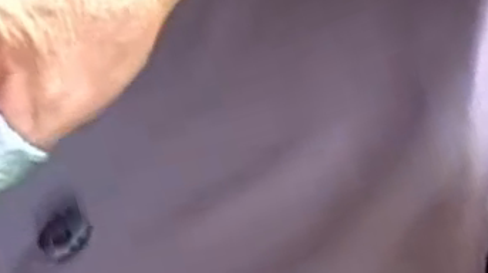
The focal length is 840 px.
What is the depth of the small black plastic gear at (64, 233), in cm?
33.7
